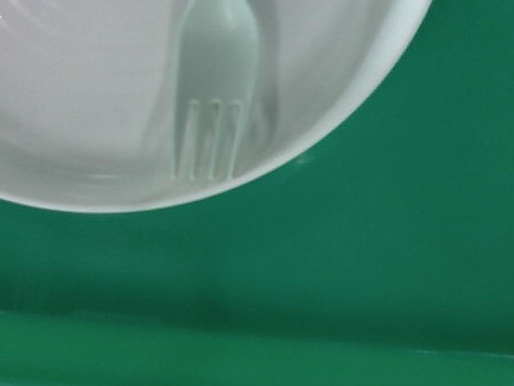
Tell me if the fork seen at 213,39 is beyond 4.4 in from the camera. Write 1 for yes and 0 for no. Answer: 1
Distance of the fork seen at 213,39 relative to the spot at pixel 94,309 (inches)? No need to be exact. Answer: 3 in.
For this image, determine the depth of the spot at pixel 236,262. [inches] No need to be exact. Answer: 6 in.
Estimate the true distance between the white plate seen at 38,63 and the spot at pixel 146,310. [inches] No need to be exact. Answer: 3 in.
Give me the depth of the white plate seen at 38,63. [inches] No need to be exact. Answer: 6 in.
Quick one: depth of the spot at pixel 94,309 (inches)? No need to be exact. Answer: 6 in.
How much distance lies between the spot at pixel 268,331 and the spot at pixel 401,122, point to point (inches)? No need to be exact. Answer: 3 in.
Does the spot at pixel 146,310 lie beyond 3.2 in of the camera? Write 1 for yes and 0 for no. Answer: 1
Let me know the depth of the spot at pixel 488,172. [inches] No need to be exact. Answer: 6 in.
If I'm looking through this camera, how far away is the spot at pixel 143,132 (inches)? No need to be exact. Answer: 6 in.
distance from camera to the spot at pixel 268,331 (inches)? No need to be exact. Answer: 6 in.
